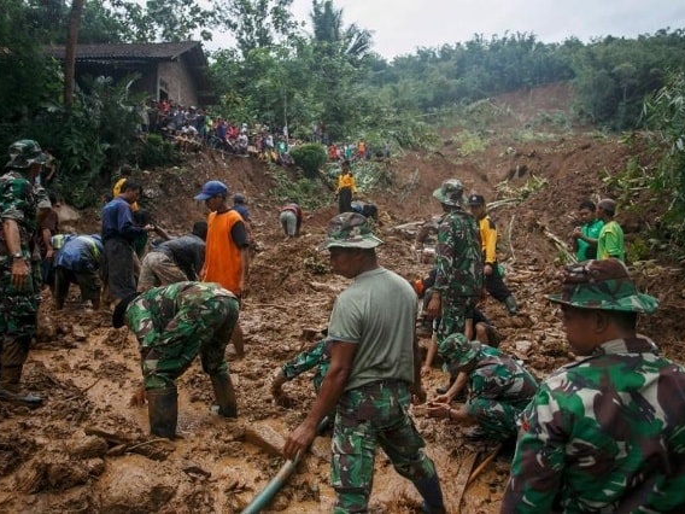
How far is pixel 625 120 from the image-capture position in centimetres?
2760

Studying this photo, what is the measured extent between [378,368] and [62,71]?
15.2 meters

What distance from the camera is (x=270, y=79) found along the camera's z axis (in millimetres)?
22680

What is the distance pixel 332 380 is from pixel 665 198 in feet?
29.5

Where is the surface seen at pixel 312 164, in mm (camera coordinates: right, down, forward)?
(-1065, -3323, 18544)

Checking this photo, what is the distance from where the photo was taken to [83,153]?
11182 millimetres

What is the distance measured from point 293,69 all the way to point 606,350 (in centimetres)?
2482

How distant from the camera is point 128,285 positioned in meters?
5.73

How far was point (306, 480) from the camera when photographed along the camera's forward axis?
10.4 feet

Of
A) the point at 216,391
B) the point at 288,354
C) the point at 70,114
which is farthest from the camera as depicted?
the point at 70,114

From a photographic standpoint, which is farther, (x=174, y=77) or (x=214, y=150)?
(x=174, y=77)

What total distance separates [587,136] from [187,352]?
84.0 feet

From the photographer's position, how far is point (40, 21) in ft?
69.6

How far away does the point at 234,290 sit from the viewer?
15.6 feet

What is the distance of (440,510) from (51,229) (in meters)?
6.01

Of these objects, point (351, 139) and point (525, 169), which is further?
point (351, 139)

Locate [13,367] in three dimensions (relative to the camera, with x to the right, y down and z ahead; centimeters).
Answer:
(-240, 81, 375)

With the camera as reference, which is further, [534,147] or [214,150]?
[534,147]

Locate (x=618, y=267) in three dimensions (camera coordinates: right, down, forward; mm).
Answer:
(832, 31, 1557)

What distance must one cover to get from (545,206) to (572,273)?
12798 millimetres

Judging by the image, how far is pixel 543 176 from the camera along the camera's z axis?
56.0 ft

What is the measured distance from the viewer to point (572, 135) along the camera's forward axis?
2686 centimetres

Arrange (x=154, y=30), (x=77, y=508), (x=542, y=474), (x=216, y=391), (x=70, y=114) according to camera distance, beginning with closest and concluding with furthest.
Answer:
(x=542, y=474) → (x=77, y=508) → (x=216, y=391) → (x=70, y=114) → (x=154, y=30)
